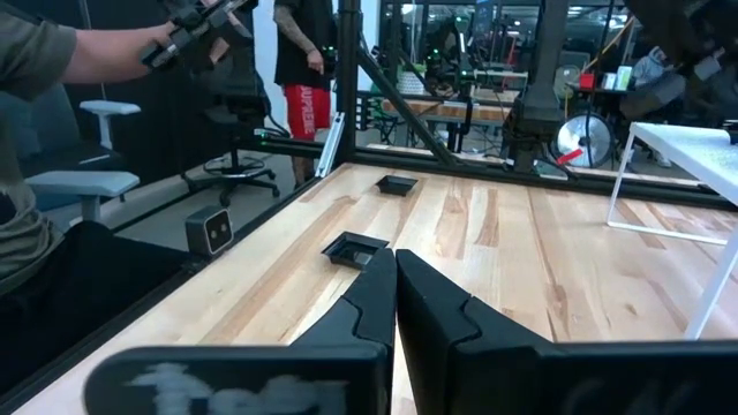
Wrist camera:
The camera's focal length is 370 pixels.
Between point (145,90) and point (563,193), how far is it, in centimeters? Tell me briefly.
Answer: A string stretched from point (563,193) to point (145,90) would measure 316 cm.
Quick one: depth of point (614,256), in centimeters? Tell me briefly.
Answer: The distance from the camera to point (614,256) is 48 cm.
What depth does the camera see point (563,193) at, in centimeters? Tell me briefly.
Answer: The camera is separated from point (563,193) by 71 cm.
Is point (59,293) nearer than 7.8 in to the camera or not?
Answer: no
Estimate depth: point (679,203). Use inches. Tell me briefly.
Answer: Measured from the camera, point (679,203) is 27 in away.
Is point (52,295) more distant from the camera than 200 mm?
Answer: yes
